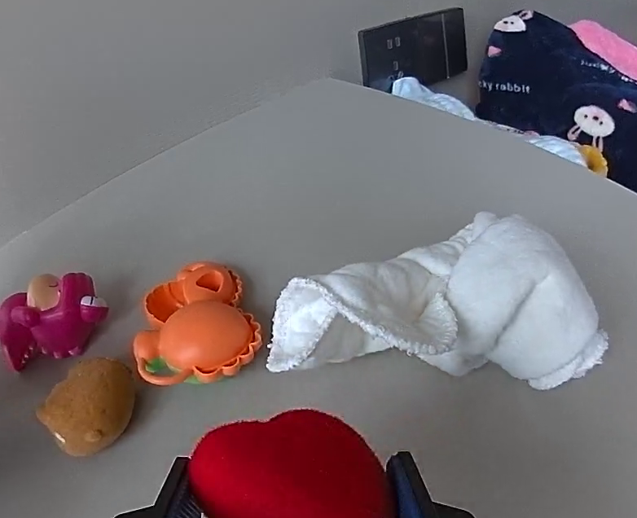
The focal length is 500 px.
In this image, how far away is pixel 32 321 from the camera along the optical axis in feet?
0.689

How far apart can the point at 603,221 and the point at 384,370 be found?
0.557 feet

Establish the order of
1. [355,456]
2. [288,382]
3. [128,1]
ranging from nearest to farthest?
1. [355,456]
2. [288,382]
3. [128,1]

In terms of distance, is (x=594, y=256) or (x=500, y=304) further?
(x=594, y=256)

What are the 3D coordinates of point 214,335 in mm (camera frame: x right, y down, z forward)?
(-41, 30, 195)

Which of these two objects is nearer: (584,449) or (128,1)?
(584,449)

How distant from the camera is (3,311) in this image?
8.58 inches

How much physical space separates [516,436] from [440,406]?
0.108ft

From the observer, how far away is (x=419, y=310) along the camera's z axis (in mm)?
169

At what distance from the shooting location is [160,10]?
1.105ft

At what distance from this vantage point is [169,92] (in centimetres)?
37.6

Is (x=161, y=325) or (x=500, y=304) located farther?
(x=161, y=325)

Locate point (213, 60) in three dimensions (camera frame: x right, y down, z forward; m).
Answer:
(-0.084, -0.167, 0.387)

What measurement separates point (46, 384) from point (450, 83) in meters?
0.545

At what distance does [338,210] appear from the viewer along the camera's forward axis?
29.5 cm

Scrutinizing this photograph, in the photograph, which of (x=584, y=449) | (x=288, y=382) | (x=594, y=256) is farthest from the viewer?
(x=594, y=256)

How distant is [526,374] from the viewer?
0.580 feet

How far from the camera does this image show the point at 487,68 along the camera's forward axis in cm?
52.8

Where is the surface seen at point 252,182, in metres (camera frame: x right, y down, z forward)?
(-0.044, -0.052, 0.333)

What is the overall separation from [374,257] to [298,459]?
0.169 m

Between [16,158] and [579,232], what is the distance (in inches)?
14.67

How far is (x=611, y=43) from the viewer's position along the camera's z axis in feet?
1.620

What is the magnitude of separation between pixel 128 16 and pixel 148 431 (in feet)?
0.968
